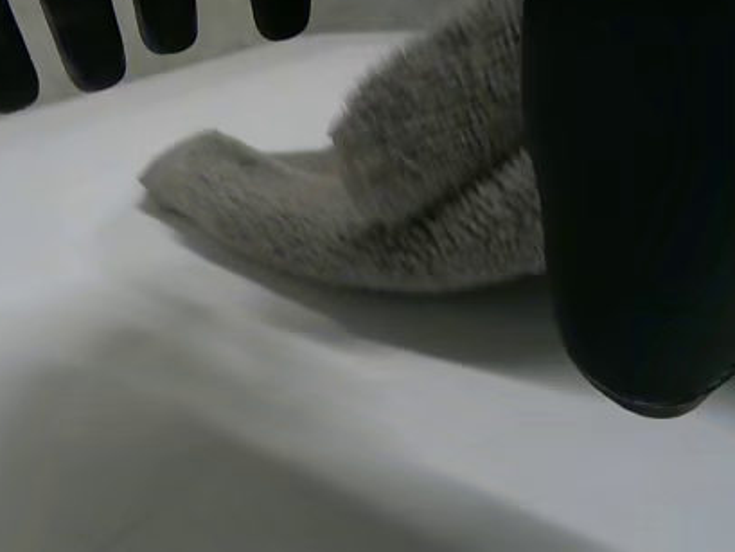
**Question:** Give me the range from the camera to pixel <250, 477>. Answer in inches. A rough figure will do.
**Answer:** It's about 7 in away.

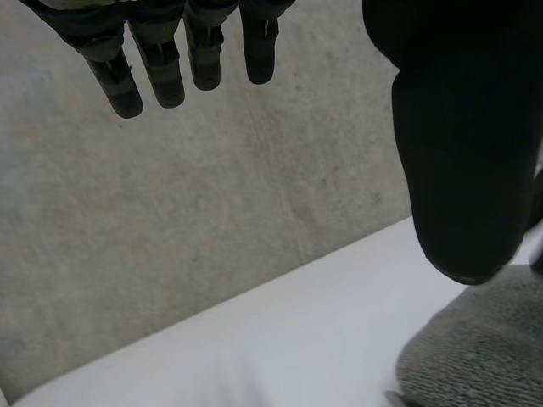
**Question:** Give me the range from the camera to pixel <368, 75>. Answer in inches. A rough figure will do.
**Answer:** It's about 29 in away.

